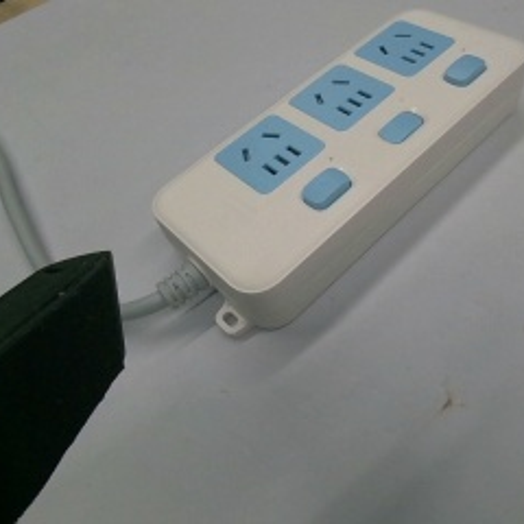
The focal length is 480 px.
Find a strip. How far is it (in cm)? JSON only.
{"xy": [346, 153], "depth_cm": 18.3}
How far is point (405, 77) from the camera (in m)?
0.203
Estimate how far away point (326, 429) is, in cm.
15.7
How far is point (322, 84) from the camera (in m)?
0.209
